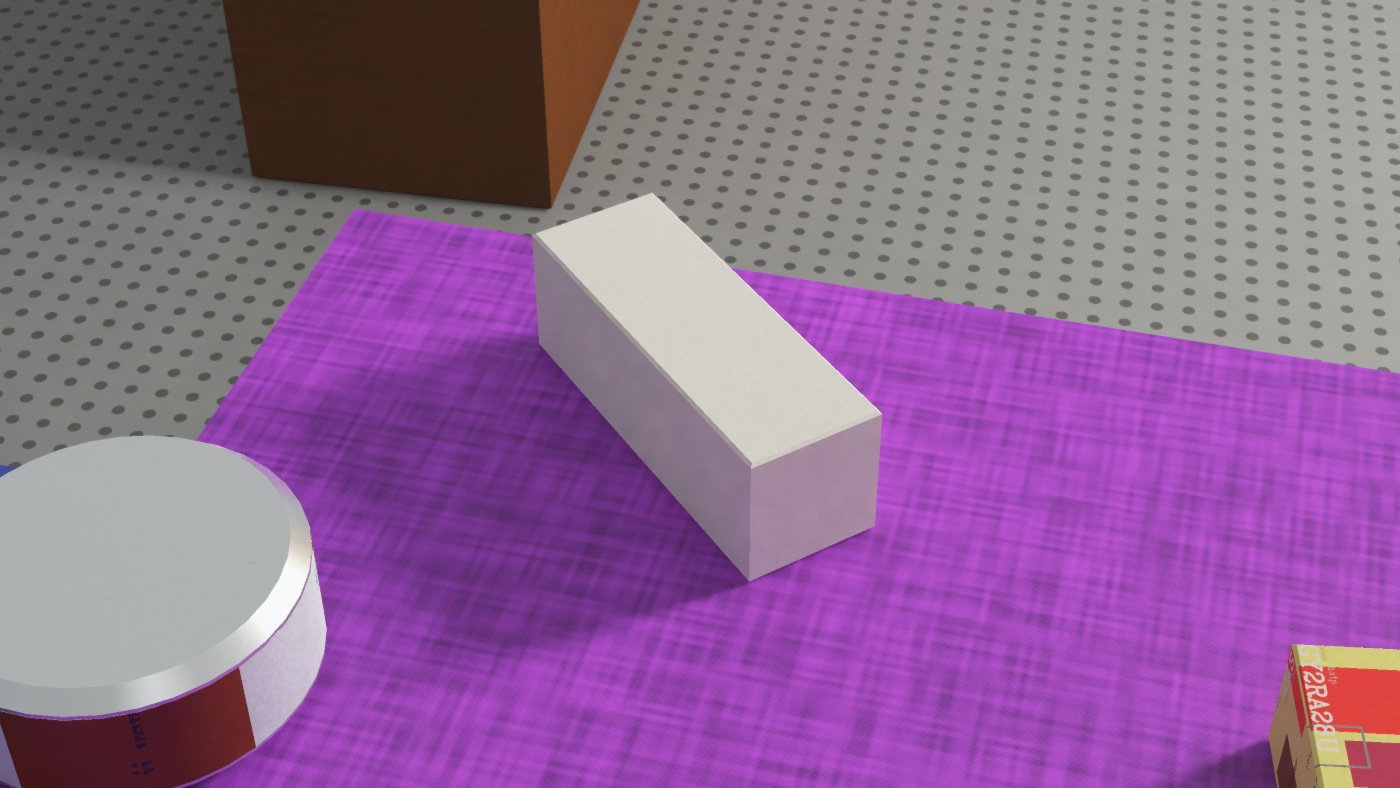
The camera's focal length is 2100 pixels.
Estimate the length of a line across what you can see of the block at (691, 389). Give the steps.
Real size: about 5.1 cm
Edges: (629, 445), (778, 314)
Size in pixels = sqrt((778 - 629)^2 + (445 - 314)^2) = 198 px
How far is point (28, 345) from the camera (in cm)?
162.3
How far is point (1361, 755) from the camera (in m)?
0.41
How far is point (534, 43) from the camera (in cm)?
165.2
